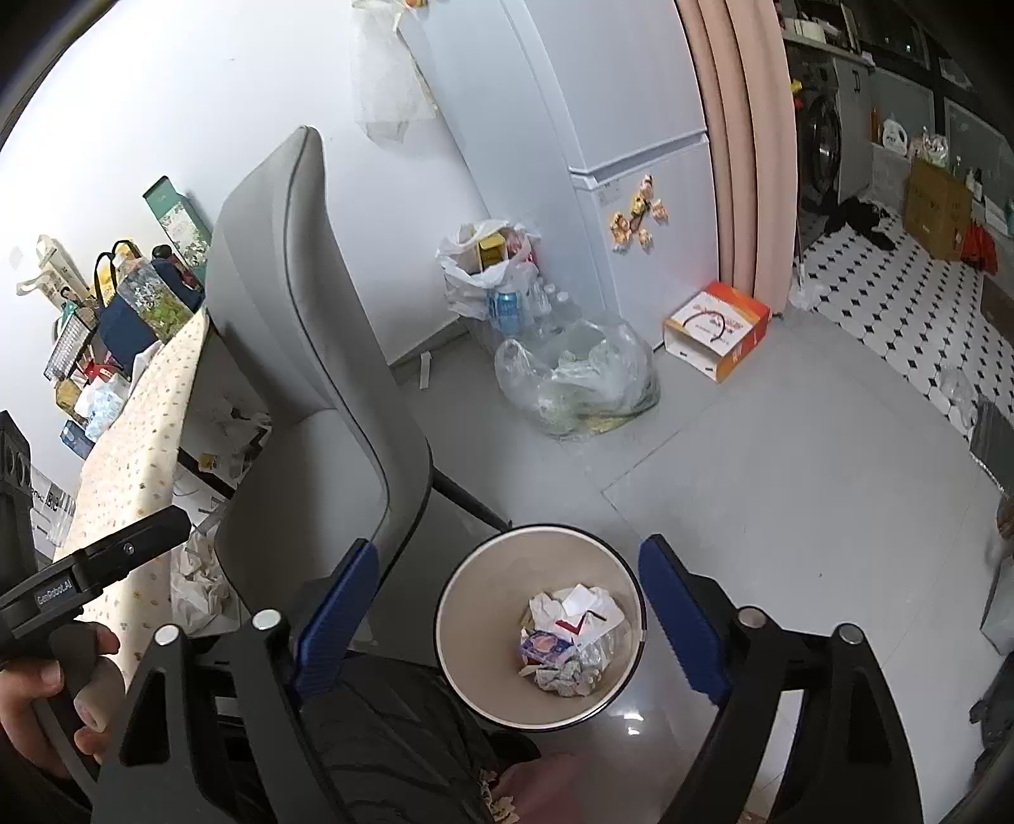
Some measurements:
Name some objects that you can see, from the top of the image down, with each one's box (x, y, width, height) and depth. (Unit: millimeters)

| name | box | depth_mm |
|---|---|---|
| gray chair | [207, 127, 302, 485] | 593 |
| white plastic bag | [437, 219, 101, 101] | 991 |
| orange cardboard box | [664, 281, 107, 101] | 895 |
| clear plastic bag | [495, 318, 165, 119] | 841 |

